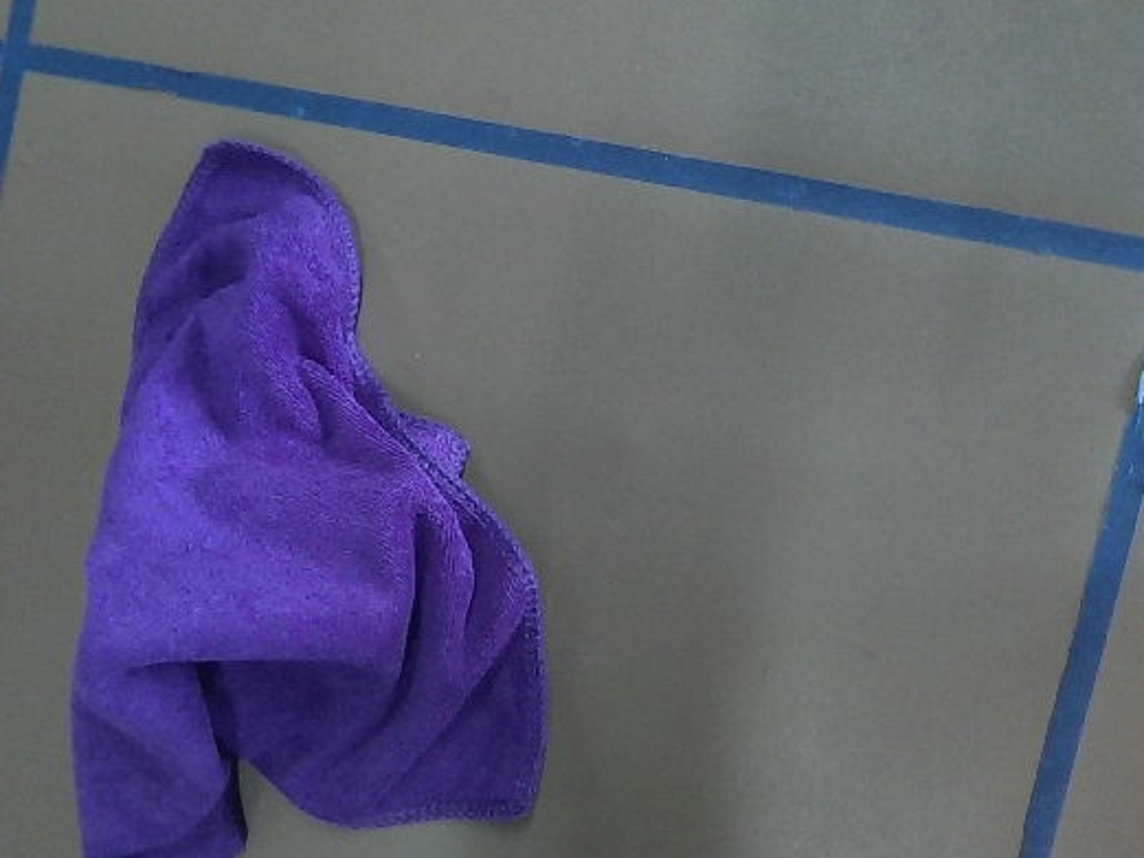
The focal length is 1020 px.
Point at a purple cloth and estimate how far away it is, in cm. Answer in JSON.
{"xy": [310, 611], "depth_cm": 28.9}
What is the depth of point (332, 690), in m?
0.330
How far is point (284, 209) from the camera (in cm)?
33.3
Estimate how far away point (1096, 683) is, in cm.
30.9
